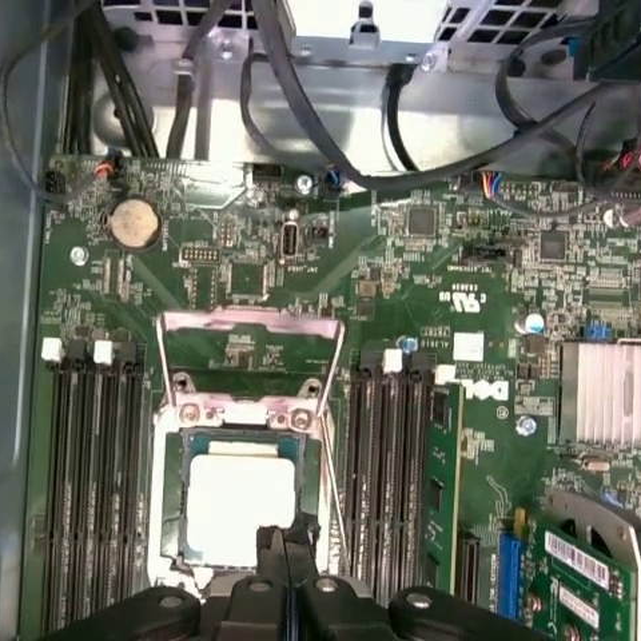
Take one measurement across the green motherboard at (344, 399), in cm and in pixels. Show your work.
Physical size ≈ 23.1 cm
Edge pixels: (35, 399), (588, 399)
Apparent size = 588 - 35 = 553 px
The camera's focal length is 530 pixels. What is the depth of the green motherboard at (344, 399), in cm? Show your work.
Depth = focal length * physical size / apparent size = 530 * 23.1 / 553 = 22.1 cm
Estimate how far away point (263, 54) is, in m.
0.241
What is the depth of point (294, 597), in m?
0.110
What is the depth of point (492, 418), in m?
0.227
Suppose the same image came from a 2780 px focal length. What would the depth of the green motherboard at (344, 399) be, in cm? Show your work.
Depth = focal length * physical size / apparent size = 2780 * 23.1 / 553 = 116.1 cm
